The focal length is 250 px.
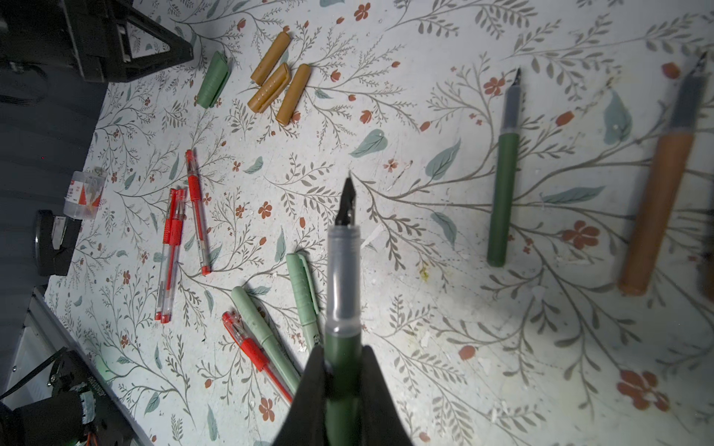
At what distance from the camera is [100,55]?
0.212 m

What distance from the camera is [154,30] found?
0.783ft

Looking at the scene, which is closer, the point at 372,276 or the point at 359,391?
the point at 359,391

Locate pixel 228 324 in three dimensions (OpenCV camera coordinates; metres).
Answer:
(-0.113, 0.095, 0.241)

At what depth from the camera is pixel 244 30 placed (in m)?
0.310

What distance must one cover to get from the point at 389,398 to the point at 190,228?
306 millimetres

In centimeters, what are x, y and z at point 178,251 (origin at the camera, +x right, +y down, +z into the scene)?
(-20.4, 3.7, 30.4)

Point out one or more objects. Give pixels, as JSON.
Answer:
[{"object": "brown pen", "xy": [657, 192]}, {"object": "dark green uncapped pen", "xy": [343, 270]}]

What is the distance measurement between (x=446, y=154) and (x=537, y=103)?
0.062 metres

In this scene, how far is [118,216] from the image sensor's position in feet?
1.240

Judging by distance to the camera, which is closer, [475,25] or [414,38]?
[475,25]

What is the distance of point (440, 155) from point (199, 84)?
32.9 cm

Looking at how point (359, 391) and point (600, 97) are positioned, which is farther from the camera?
point (600, 97)

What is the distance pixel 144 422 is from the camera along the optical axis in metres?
0.288

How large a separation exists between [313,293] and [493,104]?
191mm

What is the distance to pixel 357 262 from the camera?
0.072 metres

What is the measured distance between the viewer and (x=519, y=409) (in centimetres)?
14.6

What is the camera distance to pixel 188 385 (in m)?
0.266
